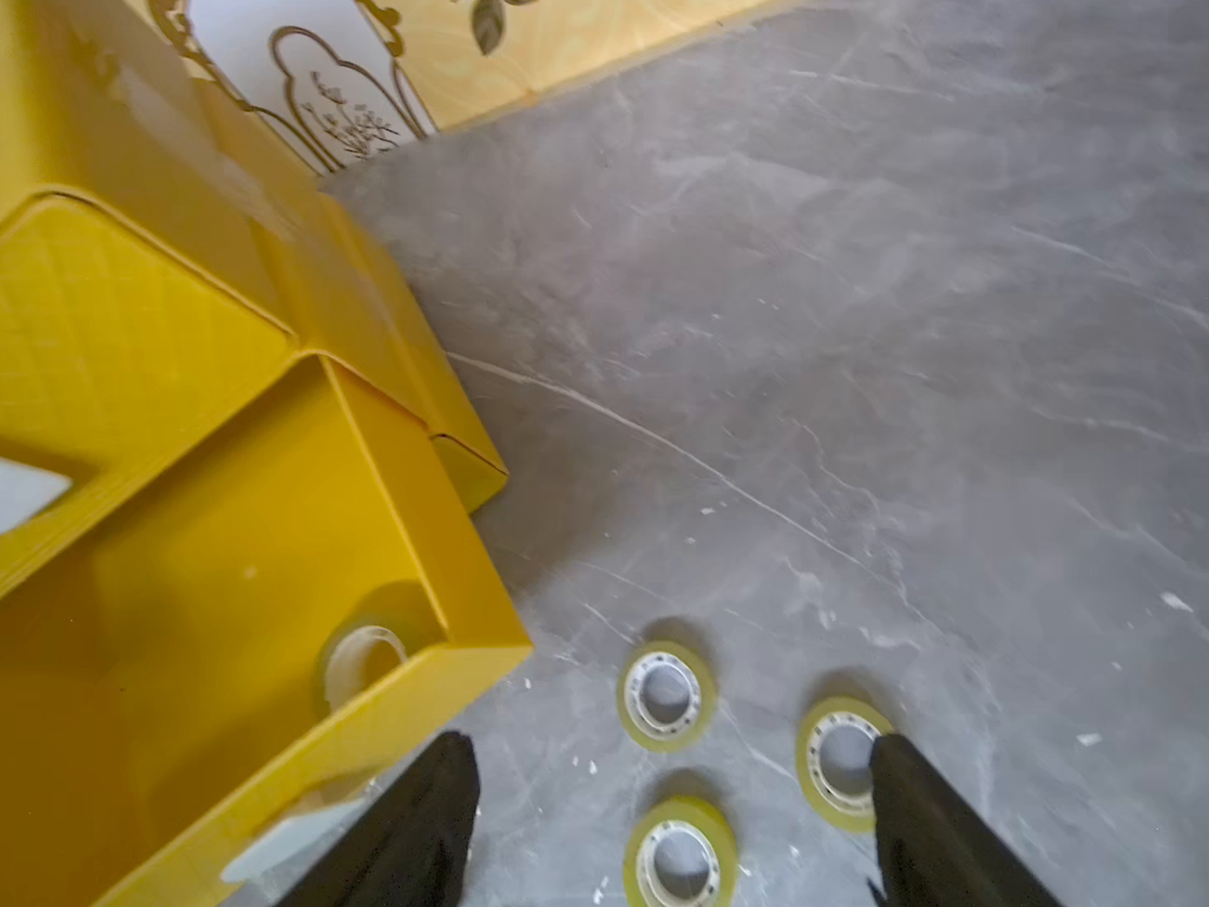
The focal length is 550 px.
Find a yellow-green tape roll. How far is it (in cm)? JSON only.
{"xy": [684, 822], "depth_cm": 24.1}
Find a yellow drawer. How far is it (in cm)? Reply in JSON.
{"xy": [138, 726], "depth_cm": 24.6}
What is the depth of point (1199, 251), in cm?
28.3
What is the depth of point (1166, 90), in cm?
31.6
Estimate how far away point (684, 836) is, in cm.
25.4
